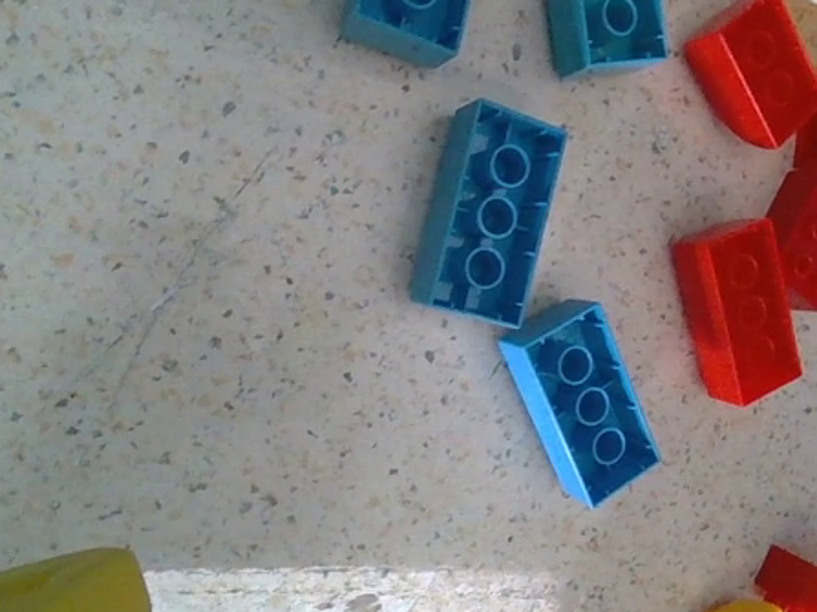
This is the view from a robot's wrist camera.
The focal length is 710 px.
With columns numbered from the left edge, is the column shift that would bring the blue brick at x=567, y=368 to the centre negative or positive? Format: JSON
Answer:
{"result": "negative"}
Does the left half of the photo contain less or more of the blue brick at x=567, y=368 than the right half? Format: JSON
Answer:
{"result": "less"}
